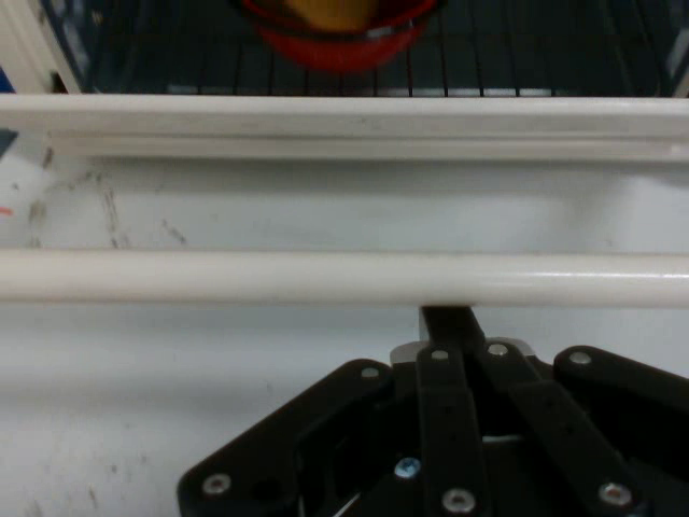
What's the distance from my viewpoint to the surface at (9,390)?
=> Around 339 millimeters.
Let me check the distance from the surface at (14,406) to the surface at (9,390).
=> Around 9 millimeters.
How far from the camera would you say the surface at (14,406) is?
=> Around 336 millimeters.
